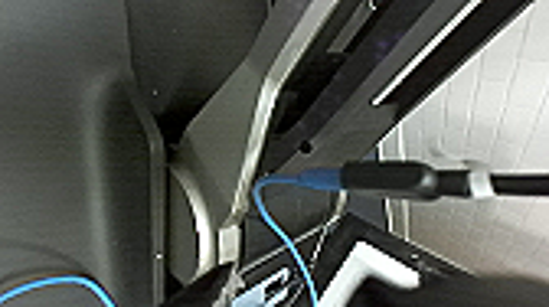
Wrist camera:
How far apart, point to point, are the point at (142,292) and the black plug at (393,177)?
a. 24.8 cm
b. 5.4 cm
c. 2.5 cm
d. 11.6 cm
a. 24.8 cm
Work out how far the black plug at (393,177) is from the camera's viewpoint.
a. 16.3 cm
b. 9.4 cm
b. 9.4 cm
Find the depth of the point at (50,207).
a. 21.0 cm
b. 12.9 cm
a. 21.0 cm
From the camera's point of view, which is nearer: the point at (243,86) or the point at (524,249)?
a. the point at (524,249)
b. the point at (243,86)
b. the point at (243,86)
Tell me the distance from the viewpoint to the point at (217,158).
a. 20.9 cm
b. 9.8 cm
a. 20.9 cm
